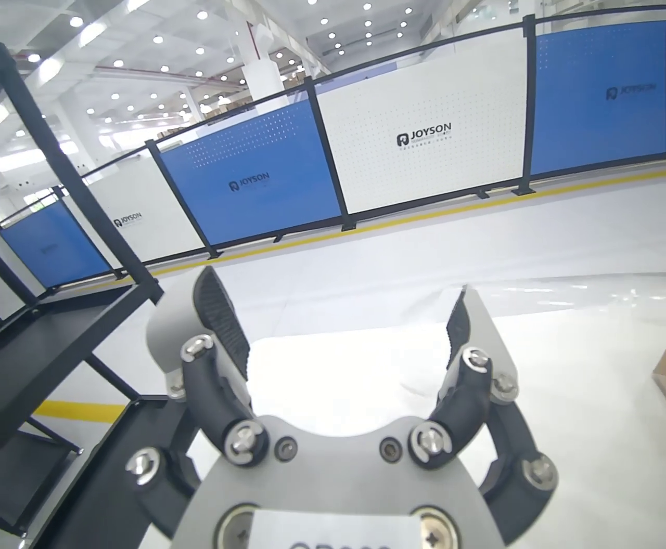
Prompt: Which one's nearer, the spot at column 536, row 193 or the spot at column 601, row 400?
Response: the spot at column 601, row 400

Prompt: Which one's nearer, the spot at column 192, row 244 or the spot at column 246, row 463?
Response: the spot at column 246, row 463

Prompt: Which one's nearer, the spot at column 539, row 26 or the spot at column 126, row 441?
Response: the spot at column 126, row 441

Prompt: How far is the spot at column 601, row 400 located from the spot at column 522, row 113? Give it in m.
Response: 2.21 metres

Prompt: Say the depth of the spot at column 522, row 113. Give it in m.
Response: 1.66 metres

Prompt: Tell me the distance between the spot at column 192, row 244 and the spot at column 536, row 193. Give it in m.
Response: 3.16 metres

